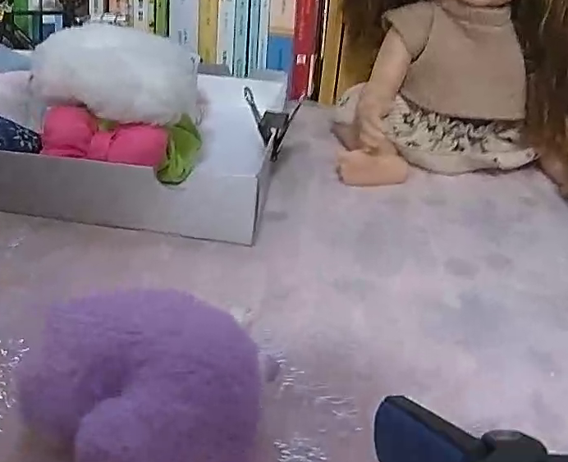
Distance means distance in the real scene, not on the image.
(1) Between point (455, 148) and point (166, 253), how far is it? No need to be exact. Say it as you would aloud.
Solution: Twenty-four centimetres
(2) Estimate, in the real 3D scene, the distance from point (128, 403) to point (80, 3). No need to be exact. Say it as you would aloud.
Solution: Forty-five centimetres
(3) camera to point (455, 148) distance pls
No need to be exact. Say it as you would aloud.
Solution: Forty-two centimetres
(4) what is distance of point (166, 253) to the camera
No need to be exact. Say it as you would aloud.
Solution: Twenty-seven centimetres
